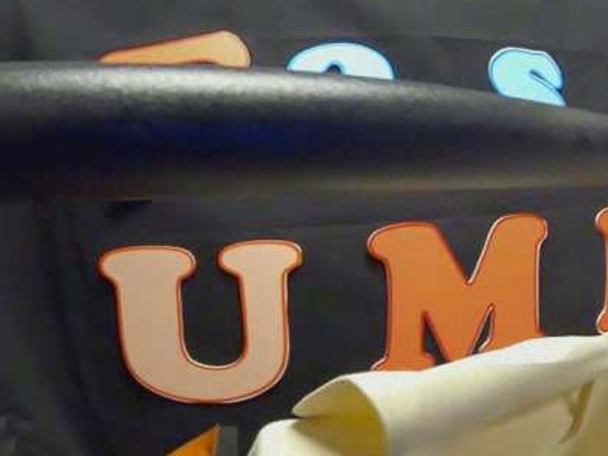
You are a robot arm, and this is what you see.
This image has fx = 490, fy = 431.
Under 0.6 metres from the camera, the spot at (x=200, y=374)? (yes/no) Answer: no
Looking from the camera, how much further away is the spot at (x=595, y=24) than the spot at (x=257, y=298), in m? Number only. Answer: 0.198
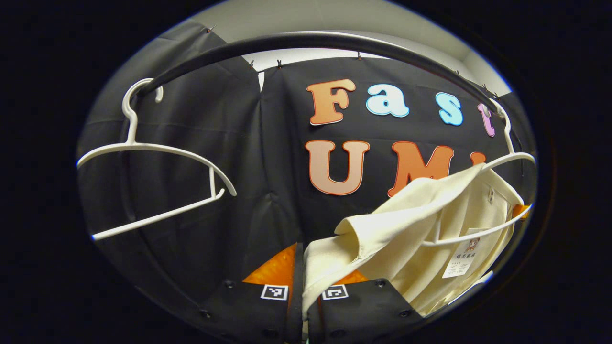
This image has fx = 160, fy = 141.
Under 0.53 metres from the camera, the spot at (x=281, y=221)? (yes/no) Answer: no
Looking from the camera, how much further away is the spot at (x=233, y=264) than the spot at (x=420, y=231), in m? Number only. Answer: 0.513
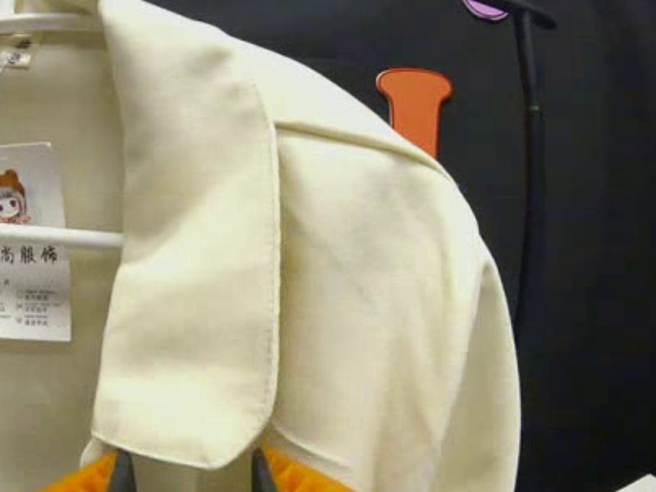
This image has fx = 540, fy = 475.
Under 0.1 metres from the camera, the spot at (x=28, y=95)? (yes/no) Answer: no
Looking from the camera, how much further away is the spot at (x=544, y=354) than the spot at (x=380, y=196), in m? Number only. Answer: 0.987
